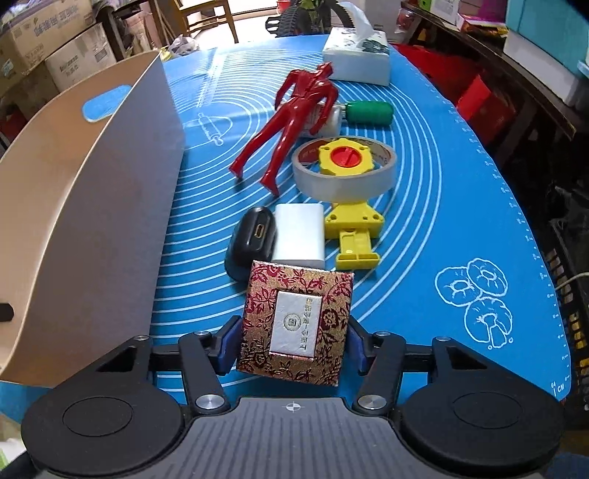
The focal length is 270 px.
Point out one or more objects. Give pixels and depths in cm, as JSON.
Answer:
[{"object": "patterned box", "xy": [296, 328], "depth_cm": 11.9}]

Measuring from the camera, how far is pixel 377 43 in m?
0.275

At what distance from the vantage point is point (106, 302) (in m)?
0.121

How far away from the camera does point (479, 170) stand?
8.99 inches

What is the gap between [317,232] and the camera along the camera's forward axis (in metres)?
0.181

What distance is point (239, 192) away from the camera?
0.232 m

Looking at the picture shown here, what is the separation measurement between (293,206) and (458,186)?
16.1 cm

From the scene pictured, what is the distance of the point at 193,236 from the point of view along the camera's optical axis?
0.214 meters

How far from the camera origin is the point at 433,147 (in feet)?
0.803

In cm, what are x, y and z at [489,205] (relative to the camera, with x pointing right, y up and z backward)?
(18.6, 5.2, -20.8)

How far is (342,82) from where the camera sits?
1.035 feet

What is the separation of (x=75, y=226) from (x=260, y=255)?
0.106m

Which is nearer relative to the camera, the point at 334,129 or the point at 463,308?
the point at 463,308

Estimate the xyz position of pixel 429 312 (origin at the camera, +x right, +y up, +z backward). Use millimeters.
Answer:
(94, -36, -171)

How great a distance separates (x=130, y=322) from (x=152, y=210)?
0.081m

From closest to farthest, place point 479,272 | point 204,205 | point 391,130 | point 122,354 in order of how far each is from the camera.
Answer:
point 122,354
point 479,272
point 204,205
point 391,130

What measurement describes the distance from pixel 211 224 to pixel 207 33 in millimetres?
2439

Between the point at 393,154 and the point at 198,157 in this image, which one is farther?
the point at 198,157
